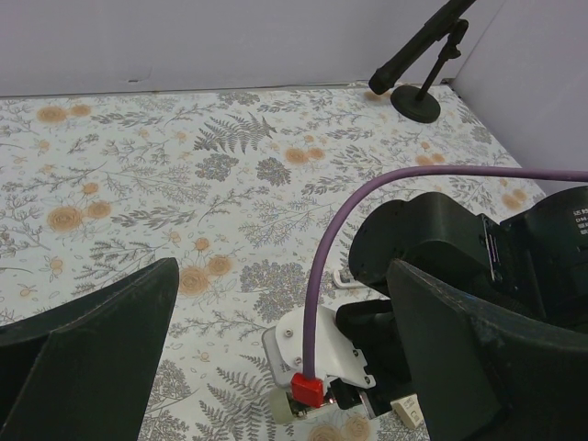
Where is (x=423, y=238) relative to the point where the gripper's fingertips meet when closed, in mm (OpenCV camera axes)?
(74, -10, 41)

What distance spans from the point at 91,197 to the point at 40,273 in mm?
118

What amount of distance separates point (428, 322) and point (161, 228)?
42.6 cm

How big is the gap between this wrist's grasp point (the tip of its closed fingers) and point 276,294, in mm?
323

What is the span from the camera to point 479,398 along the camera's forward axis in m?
0.08

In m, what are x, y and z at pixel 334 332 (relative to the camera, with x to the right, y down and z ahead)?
(0.035, 0.079, 0.263)

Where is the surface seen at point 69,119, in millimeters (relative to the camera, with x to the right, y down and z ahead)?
(-336, -161, 551)

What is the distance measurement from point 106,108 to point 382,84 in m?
0.52

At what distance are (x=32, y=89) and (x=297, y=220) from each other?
18.89 inches

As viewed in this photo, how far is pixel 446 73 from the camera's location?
0.92m

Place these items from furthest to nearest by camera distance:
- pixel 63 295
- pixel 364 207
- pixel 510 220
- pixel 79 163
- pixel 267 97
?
1. pixel 267 97
2. pixel 364 207
3. pixel 79 163
4. pixel 63 295
5. pixel 510 220

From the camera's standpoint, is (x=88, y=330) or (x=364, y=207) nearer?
(x=88, y=330)

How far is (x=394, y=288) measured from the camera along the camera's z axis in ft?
0.47

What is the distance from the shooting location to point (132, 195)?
0.50 metres

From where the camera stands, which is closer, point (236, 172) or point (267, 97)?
point (236, 172)

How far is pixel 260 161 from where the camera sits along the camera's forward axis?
0.59m

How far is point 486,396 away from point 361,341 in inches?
8.00

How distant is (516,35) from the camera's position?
0.78 m

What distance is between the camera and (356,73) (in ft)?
2.66

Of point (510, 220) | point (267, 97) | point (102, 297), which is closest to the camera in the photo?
point (102, 297)

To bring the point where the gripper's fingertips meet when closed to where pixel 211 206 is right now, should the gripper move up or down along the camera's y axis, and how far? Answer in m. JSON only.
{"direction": "up", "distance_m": 0.043}

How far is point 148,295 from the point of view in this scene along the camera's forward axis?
4.64 inches

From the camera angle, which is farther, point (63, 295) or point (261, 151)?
point (261, 151)

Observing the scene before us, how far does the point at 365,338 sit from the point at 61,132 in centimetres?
52.4

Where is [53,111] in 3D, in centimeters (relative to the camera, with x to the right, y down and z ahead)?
(-36.2, -17.4, 55.4)

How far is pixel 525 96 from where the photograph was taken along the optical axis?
2.583 ft

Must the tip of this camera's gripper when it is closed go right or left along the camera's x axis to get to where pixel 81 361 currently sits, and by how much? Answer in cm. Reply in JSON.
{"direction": "left", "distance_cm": 4.5}
